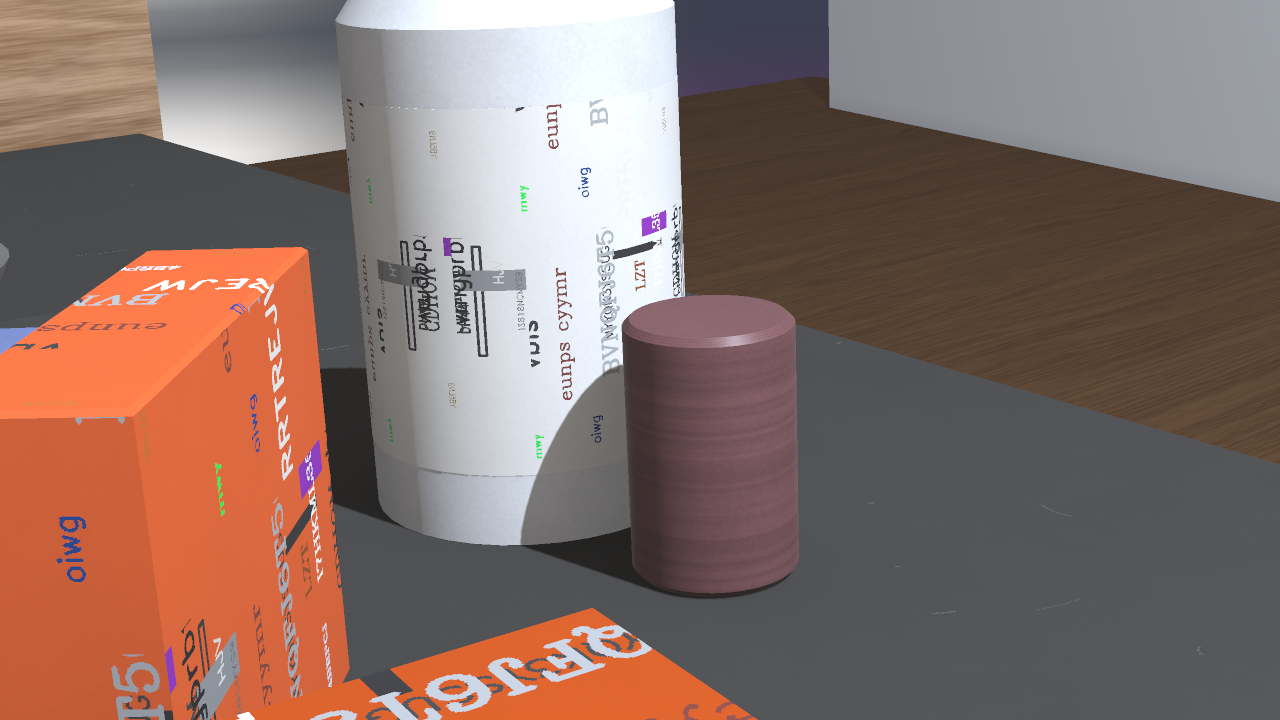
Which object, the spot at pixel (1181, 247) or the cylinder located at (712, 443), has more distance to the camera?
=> The spot at pixel (1181, 247)
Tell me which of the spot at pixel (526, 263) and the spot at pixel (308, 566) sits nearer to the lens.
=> The spot at pixel (308, 566)
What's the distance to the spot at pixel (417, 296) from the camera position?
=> Approx. 34.1 cm
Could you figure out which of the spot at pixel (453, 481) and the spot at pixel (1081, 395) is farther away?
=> The spot at pixel (1081, 395)
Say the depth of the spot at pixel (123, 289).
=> Approx. 25.6 cm
